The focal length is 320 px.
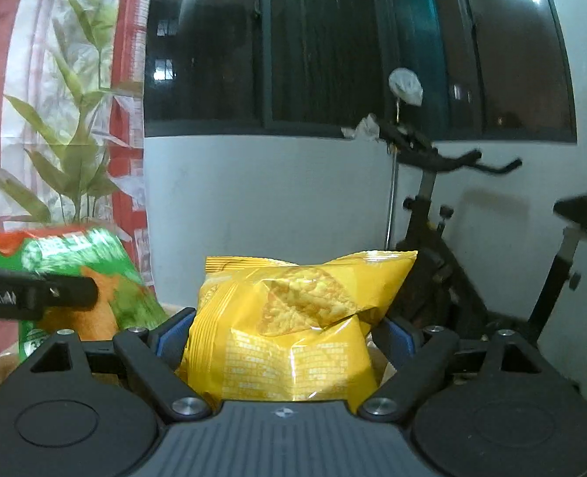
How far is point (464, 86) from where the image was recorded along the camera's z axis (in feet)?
4.145

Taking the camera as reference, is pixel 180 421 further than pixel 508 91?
No

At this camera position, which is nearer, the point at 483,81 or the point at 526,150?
the point at 526,150

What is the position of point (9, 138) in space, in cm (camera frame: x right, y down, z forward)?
(-48.9, -17.0, 38.5)

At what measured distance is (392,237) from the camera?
1552 millimetres

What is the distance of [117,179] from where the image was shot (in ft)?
2.134

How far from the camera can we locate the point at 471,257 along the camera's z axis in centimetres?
122.7

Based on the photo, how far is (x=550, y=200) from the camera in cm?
88.7

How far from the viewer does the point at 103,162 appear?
60.7cm

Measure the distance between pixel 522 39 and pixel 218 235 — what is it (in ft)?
4.805

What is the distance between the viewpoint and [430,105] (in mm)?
1451

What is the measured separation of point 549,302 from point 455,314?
1.272 ft

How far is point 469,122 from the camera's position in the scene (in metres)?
1.281

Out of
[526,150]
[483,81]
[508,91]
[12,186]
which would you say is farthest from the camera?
[483,81]

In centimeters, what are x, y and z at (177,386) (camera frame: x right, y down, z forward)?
(-2.5, 3.2, 6.2)

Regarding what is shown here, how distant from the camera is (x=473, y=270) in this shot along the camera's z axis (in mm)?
1215

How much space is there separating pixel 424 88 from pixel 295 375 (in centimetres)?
173.3

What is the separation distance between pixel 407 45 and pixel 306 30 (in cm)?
58.4

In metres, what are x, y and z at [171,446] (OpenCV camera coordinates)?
(-0.020, 0.035, 0.044)

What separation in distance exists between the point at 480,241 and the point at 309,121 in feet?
2.973

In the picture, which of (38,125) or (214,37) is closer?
(38,125)

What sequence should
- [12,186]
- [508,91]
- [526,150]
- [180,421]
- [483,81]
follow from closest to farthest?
[180,421]
[12,186]
[526,150]
[508,91]
[483,81]

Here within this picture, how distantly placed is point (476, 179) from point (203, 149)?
106.3 centimetres
